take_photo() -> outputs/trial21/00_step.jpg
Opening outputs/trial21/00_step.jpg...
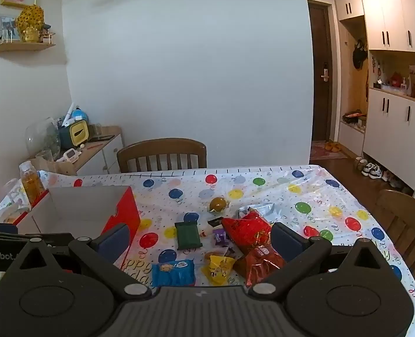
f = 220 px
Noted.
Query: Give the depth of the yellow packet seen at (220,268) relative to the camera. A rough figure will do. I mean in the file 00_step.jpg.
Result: approx. 0.35 metres
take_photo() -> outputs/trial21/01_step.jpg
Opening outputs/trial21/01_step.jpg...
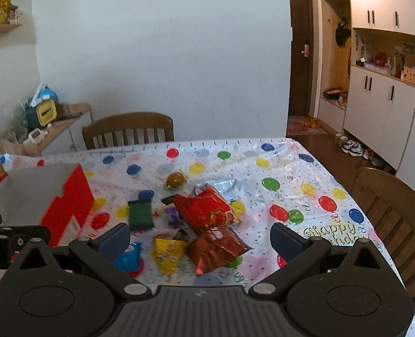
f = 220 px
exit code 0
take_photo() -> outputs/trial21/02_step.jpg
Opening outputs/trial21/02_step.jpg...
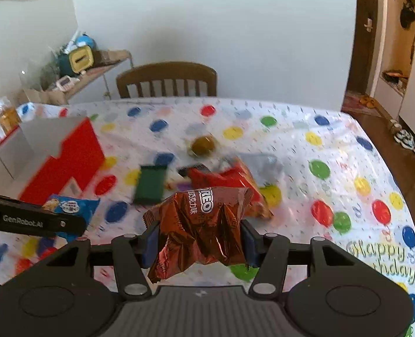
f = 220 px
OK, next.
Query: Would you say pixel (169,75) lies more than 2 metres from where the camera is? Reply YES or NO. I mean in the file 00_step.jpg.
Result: NO
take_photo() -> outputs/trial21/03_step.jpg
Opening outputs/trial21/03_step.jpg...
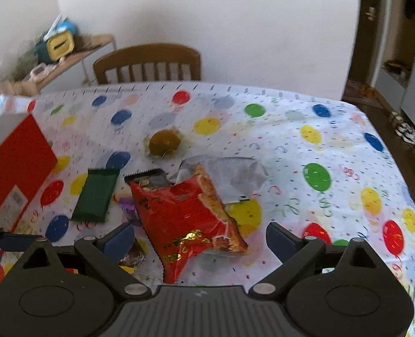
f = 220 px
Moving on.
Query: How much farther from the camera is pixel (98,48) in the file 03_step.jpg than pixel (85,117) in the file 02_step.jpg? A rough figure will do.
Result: 0.53 metres
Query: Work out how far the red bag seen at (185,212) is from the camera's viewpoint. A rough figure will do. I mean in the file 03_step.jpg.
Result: approx. 0.18 metres
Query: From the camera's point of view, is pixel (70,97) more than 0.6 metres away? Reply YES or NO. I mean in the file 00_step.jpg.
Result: YES
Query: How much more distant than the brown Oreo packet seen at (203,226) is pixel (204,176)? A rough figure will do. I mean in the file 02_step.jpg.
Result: approx. 0.16 metres
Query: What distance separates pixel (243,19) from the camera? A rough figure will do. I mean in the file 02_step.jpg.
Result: approx. 0.92 metres
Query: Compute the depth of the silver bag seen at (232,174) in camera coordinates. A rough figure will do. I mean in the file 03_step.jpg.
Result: approx. 0.26 metres
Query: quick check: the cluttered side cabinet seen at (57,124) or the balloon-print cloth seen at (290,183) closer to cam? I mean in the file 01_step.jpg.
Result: the balloon-print cloth
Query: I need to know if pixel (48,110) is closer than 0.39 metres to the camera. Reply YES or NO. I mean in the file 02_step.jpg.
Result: NO
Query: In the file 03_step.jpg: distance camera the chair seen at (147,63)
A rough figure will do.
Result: approx. 0.75 metres
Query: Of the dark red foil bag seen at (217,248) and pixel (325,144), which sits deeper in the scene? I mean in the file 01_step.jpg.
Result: pixel (325,144)
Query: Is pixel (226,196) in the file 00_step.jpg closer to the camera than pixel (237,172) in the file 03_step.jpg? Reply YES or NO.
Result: NO
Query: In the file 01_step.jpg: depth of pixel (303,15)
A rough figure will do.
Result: approx. 2.23 metres
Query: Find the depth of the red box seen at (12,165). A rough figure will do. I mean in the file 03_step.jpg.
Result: approx. 0.23 metres
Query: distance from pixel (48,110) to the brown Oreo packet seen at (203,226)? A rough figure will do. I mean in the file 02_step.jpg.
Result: approx. 0.78 metres
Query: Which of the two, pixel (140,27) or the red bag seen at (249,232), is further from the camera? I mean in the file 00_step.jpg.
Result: pixel (140,27)
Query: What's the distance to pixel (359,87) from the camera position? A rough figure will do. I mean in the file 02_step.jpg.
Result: approx. 2.29 metres
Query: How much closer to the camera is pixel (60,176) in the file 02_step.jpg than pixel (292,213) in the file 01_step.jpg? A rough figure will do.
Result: 0.12 metres
